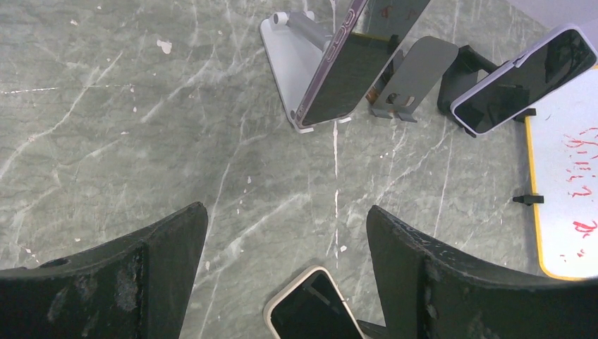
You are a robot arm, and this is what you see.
Find: distance between gripper tips and the lavender phone at column 379, row 21.
Answer: 0.152 metres.
